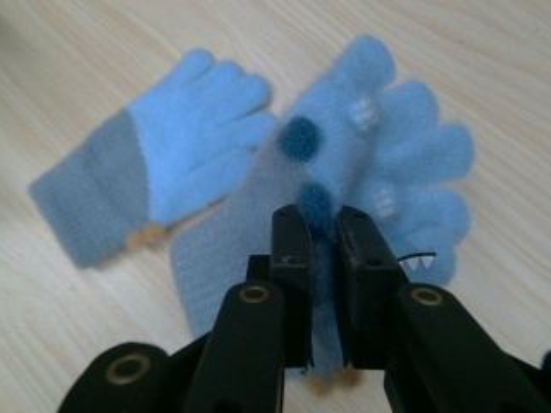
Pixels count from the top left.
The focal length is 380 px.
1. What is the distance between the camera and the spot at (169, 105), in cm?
20.6
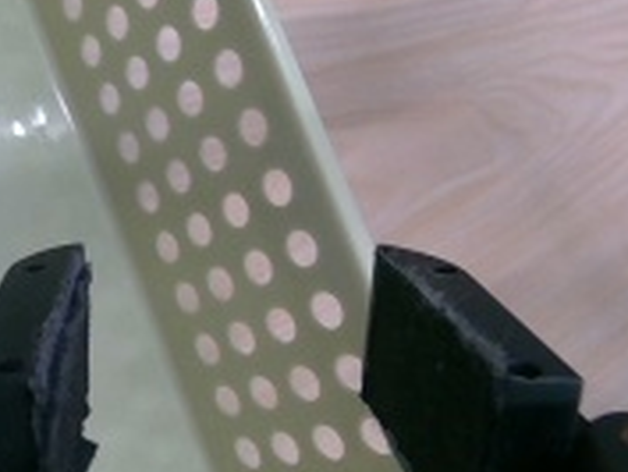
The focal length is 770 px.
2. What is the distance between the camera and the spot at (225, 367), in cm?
20.6
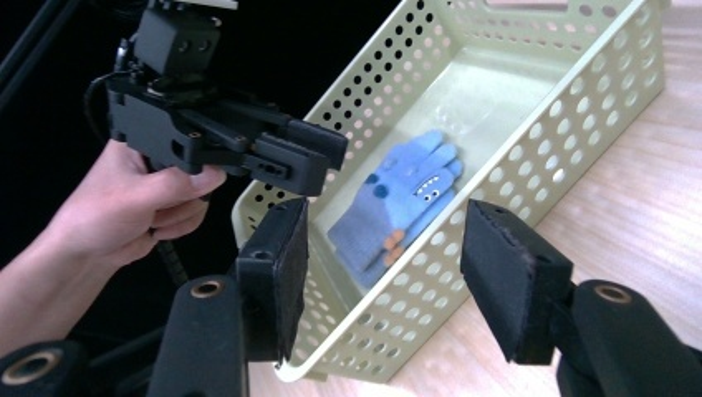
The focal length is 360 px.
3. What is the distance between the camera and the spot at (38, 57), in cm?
63.4
